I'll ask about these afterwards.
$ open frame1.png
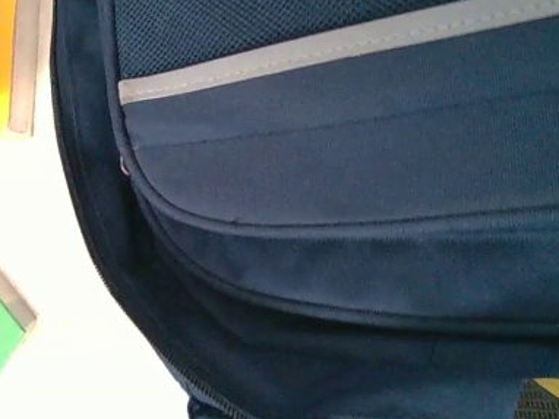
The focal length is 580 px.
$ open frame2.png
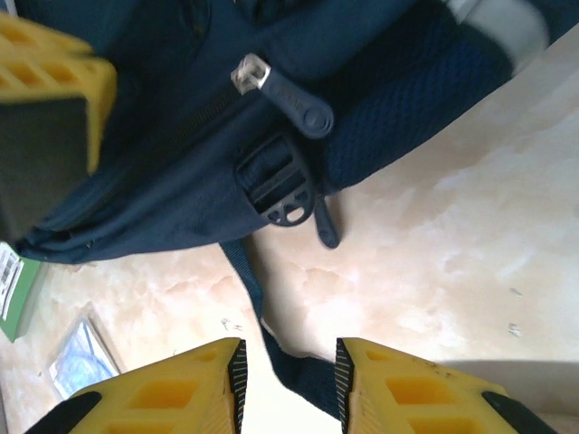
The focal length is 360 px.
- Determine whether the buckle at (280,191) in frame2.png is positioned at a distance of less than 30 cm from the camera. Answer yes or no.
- Yes.
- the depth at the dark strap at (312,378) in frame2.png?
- About 18.6 cm.
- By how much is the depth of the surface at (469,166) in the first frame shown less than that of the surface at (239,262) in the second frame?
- 3.5 cm.
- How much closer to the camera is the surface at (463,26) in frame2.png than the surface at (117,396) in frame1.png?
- 18.0 cm.
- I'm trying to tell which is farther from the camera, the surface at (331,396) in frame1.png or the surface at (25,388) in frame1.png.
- The surface at (25,388) in frame1.png.
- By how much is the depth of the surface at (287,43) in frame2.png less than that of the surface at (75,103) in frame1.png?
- 12.7 cm.
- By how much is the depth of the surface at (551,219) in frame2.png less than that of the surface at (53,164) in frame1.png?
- 16.7 cm.
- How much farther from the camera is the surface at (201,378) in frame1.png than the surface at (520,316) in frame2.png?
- 5.3 cm.
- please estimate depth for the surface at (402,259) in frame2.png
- About 17.6 cm.
